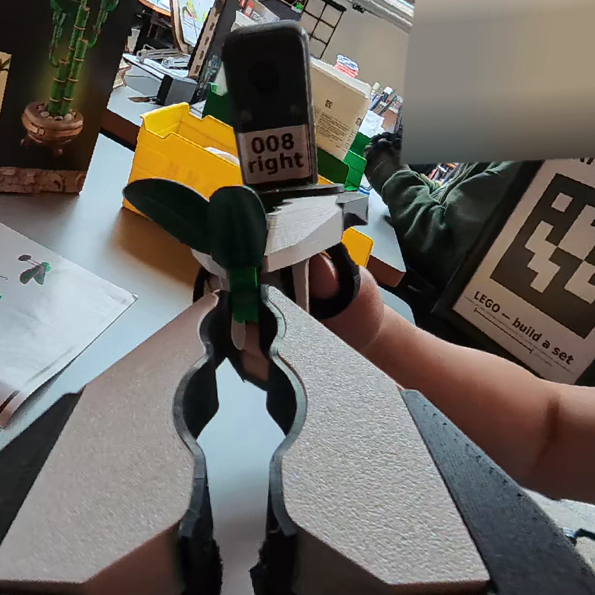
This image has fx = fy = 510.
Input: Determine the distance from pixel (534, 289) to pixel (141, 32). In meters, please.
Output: Estimated: 4.507 m.
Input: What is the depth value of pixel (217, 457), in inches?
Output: Its depth is about 12.5 in.
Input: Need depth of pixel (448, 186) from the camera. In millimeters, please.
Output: Maybe 1139 mm.
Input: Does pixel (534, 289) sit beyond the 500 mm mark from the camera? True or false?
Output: True.
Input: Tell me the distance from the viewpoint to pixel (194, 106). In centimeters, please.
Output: 120.6 cm.
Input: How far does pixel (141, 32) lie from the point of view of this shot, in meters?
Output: The camera is 4.320 m from pixel (141, 32).
